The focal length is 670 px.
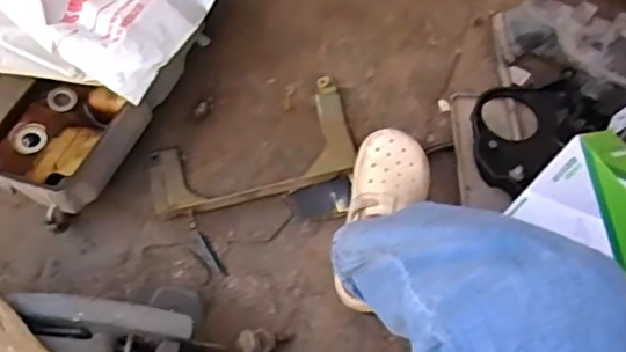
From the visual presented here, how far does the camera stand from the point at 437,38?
1.17m

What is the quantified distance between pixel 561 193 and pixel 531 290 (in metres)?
0.35

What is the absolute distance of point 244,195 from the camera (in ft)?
3.21

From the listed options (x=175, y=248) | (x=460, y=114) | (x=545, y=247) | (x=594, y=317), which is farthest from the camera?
(x=460, y=114)

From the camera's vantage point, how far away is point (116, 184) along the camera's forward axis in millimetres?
985

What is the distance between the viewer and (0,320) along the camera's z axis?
72.7 cm

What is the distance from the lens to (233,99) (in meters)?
1.08

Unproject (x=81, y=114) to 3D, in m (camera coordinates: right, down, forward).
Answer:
(-0.354, -0.095, 1.004)

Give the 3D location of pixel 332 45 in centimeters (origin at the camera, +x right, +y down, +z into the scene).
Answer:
(3.2, -22.0, 113.6)

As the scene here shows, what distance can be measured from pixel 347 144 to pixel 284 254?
20.3 centimetres

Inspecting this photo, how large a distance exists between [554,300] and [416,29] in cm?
77.4

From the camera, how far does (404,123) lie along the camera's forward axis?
108.3cm

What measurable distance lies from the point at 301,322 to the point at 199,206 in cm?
21.8

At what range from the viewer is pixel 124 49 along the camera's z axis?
842 mm

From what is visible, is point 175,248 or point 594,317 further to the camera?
point 175,248

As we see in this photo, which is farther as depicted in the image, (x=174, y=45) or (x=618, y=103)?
(x=618, y=103)

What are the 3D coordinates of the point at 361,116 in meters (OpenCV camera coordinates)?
(0.076, -0.095, 1.079)

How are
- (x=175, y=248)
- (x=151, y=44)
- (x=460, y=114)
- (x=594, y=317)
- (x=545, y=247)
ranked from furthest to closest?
(x=460, y=114) > (x=175, y=248) > (x=151, y=44) > (x=545, y=247) > (x=594, y=317)

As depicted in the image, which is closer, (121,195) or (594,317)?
(594,317)

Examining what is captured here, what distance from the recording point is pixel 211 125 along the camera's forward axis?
106.1 cm

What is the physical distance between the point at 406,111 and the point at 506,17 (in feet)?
0.70

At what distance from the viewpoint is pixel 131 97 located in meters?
0.85

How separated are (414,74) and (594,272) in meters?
0.68
